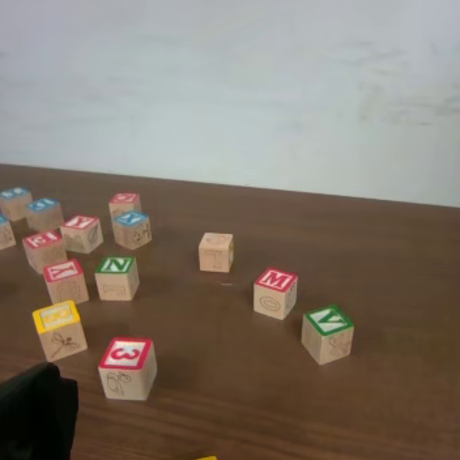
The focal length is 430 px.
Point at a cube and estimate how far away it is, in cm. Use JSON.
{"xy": [128, 360], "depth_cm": 29.2}
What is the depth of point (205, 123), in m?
0.610
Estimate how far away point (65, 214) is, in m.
0.547
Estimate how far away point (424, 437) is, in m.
0.279
